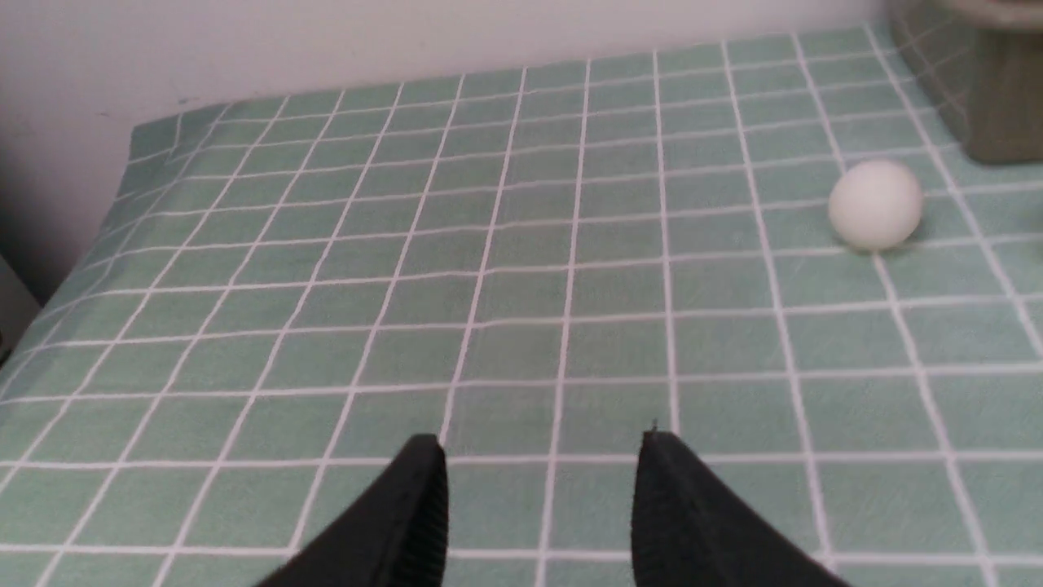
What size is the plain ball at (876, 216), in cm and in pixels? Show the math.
Physical span ~ 4.2 cm
Edge pixels: (876, 160), (876, 250)
Span in pixels = 250 - 160 = 90 px
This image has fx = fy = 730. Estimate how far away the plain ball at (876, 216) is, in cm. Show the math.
Depth = focal length * physical span / span in pixels = 730 * 4.2 / 90 = 34.1 cm
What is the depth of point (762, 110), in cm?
46.3
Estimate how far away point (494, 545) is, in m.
0.271
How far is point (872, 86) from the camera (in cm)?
46.3
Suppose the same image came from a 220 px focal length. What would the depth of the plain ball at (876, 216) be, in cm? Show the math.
Depth = focal length * physical span / span in pixels = 220 * 4.2 / 90 = 10.3 cm
